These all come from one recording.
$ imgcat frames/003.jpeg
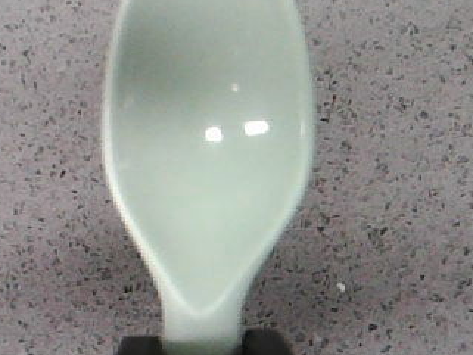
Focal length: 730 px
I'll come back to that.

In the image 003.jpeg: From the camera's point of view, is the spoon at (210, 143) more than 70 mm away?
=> yes
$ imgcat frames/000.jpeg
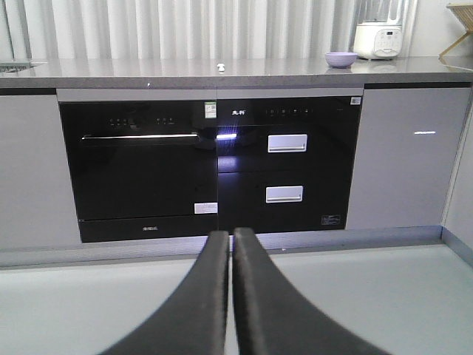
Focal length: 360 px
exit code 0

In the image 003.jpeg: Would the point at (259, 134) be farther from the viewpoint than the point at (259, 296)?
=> no
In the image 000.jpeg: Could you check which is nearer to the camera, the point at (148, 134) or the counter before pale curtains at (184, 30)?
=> point at (148, 134)
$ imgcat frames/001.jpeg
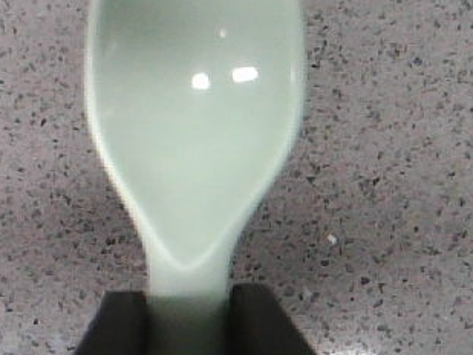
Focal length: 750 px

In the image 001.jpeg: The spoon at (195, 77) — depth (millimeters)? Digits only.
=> 118
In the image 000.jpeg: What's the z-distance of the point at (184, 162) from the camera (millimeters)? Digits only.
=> 1474
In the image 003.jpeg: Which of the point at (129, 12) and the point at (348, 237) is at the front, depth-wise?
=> point at (129, 12)
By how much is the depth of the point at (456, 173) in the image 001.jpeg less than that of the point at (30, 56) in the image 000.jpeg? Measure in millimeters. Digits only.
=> 1581
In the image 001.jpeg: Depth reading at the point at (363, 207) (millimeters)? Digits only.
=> 283
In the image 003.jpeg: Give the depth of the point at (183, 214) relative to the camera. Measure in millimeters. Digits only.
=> 118
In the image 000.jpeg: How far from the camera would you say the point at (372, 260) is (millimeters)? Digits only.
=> 1702
